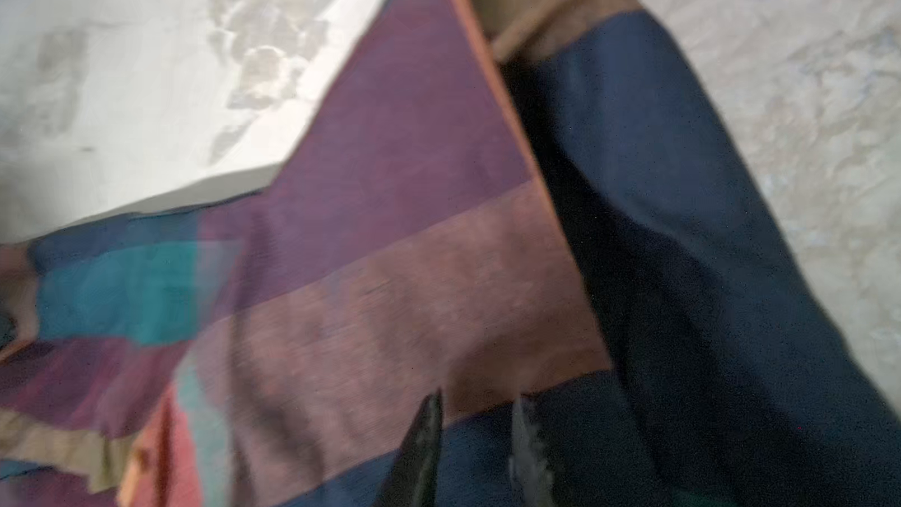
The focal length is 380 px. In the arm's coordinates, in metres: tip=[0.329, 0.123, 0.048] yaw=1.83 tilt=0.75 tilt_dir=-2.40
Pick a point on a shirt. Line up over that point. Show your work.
Shirt: at (389, 234)
Spot straight below the gripper: (473, 421)
Offset right in the image ≈ -0.016 m
Offset up in the image ≈ 0.042 m
Image right, in the arm's axes = (cos(yaw), sin(yaw)) = (cos(1.83), sin(1.83)) = (-0.256, 0.967)
Image up, in the arm's axes = (-sin(yaw), cos(yaw)) = (-0.967, -0.256)
Move = offset right × image right + offset up × image up = -0.016 × (-0.256, 0.967) + 0.042 × (-0.967, -0.256) = (-0.037, -0.026) m
Goal = tip + move = (0.329, 0.123) + (-0.037, -0.026) = (0.292, 0.097) m
Distance to move = √((-0.037)² + (-0.026)²) = 0.045 m
Lined up before moving (within 0.02 m)? 0.045 ≥ 0.02, so no
